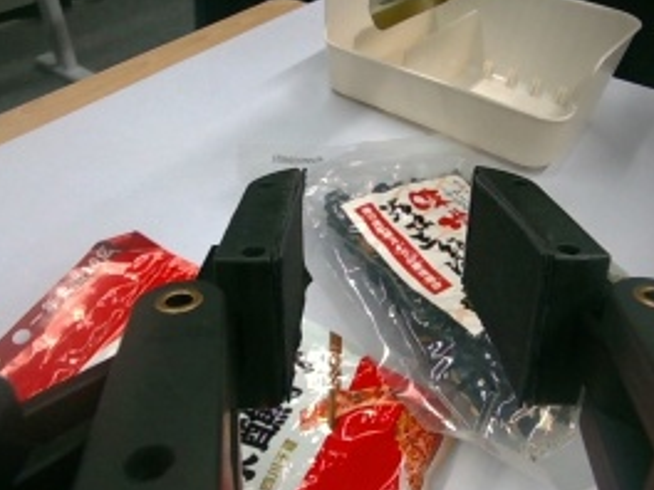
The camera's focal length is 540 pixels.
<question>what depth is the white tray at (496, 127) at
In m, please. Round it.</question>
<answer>0.40 m.</answer>
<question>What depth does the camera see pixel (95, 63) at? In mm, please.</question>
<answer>1930 mm.</answer>
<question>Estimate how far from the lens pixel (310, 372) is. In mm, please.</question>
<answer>269 mm.</answer>
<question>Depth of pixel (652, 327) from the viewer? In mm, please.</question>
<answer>65 mm.</answer>
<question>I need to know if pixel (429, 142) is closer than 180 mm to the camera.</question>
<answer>No.</answer>
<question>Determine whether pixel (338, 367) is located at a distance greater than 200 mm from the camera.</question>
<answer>Yes.</answer>
